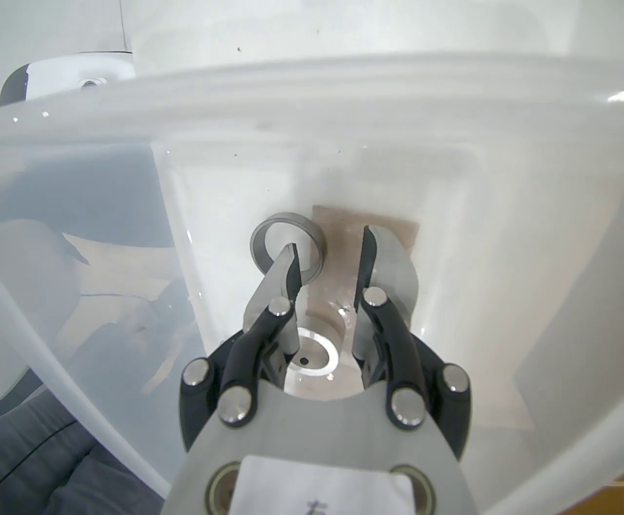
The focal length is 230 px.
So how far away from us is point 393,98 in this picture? That's 102 mm.
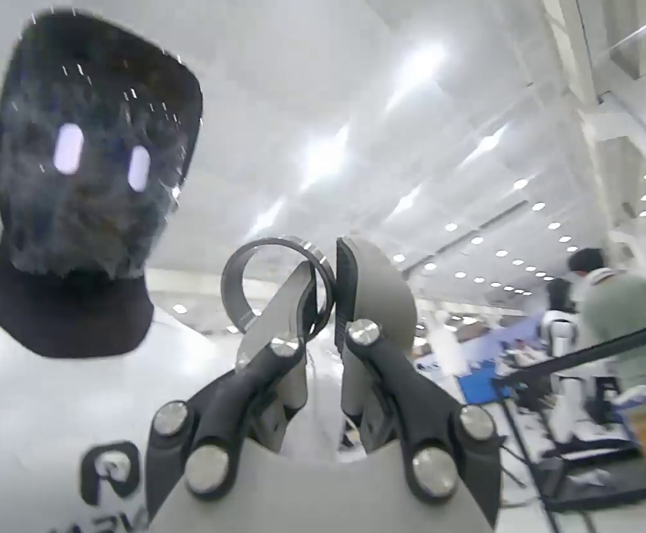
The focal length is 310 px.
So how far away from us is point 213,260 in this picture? That's 5076 mm.
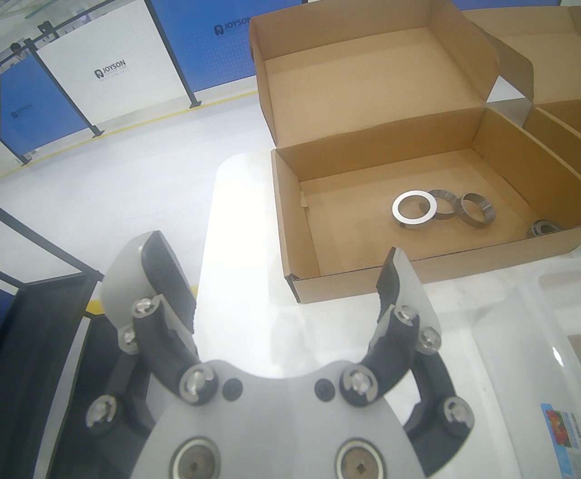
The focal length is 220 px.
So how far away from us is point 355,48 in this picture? That's 356 mm.
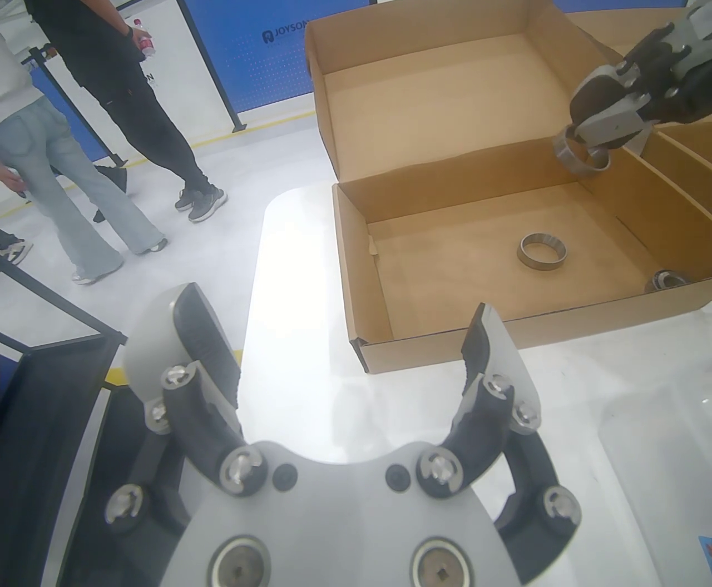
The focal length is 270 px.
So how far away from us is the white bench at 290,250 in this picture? That's 368 mm.
